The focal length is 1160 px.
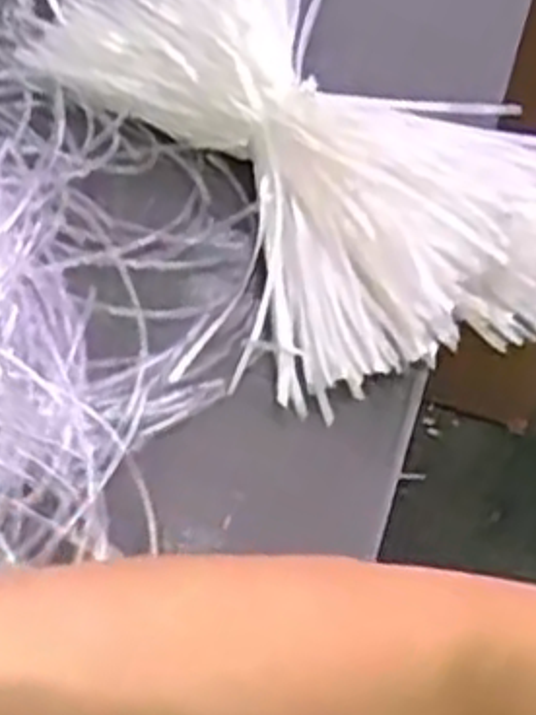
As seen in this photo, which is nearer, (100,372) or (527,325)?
(100,372)

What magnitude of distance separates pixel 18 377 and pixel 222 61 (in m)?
0.296

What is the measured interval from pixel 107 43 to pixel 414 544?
0.891m

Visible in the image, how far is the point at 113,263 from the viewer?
719 mm

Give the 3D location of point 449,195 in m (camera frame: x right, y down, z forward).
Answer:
(0.103, -0.091, 0.687)

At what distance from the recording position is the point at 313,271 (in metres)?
0.707

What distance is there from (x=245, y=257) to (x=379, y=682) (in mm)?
480

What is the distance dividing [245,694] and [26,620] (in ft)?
0.216

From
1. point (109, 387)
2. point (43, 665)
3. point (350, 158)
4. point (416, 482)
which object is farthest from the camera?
point (416, 482)

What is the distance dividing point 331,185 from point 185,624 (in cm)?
44.2

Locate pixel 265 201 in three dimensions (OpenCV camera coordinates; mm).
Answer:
(-2, -97, 746)

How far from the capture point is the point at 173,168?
809mm

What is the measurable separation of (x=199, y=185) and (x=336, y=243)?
138 millimetres

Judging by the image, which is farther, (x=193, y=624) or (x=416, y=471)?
(x=416, y=471)

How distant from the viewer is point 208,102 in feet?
2.614

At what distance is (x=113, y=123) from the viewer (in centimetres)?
82.3

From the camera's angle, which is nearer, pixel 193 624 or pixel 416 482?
pixel 193 624

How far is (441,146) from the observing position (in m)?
0.718

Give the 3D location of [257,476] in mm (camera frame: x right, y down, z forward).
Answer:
(-6, 73, 708)

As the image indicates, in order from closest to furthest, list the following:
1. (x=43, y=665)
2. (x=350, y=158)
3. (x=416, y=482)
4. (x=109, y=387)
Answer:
1. (x=43, y=665)
2. (x=109, y=387)
3. (x=350, y=158)
4. (x=416, y=482)

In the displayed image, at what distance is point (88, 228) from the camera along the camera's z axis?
0.745m

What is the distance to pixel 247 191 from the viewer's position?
808 millimetres

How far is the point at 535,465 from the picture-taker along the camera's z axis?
5.375ft
